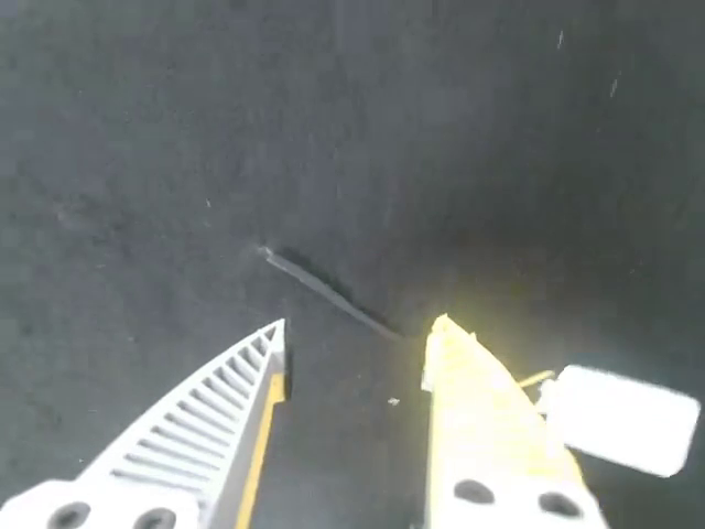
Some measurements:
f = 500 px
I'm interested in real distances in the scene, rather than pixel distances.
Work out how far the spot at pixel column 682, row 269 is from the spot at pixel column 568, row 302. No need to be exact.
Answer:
about 5 cm
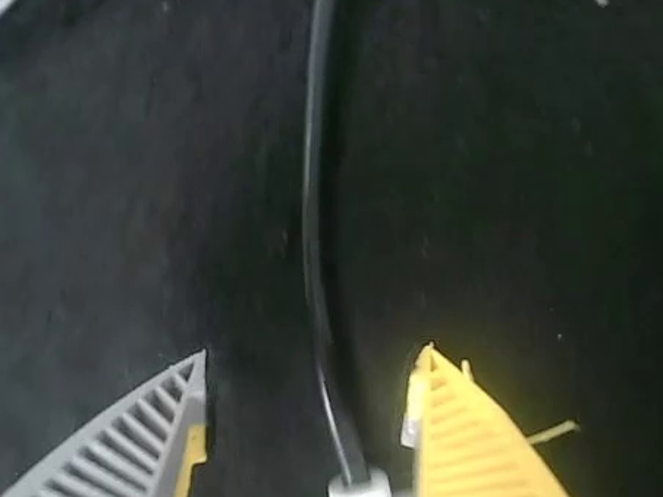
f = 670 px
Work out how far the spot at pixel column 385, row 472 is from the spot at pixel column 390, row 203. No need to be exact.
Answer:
about 5 cm
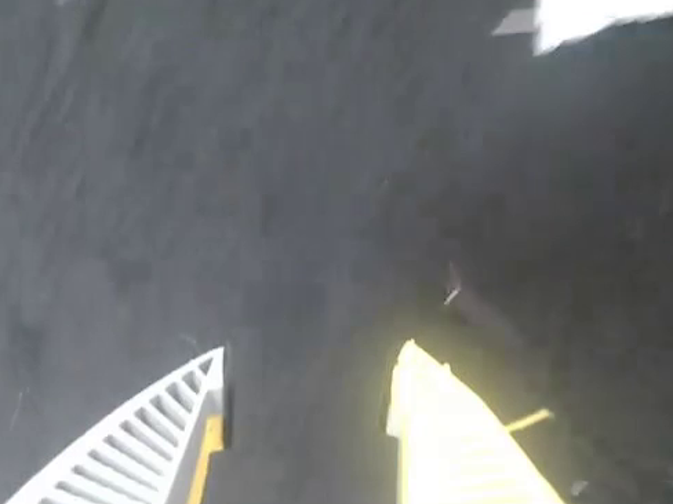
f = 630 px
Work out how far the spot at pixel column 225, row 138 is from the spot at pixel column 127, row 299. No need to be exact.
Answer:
about 6 cm
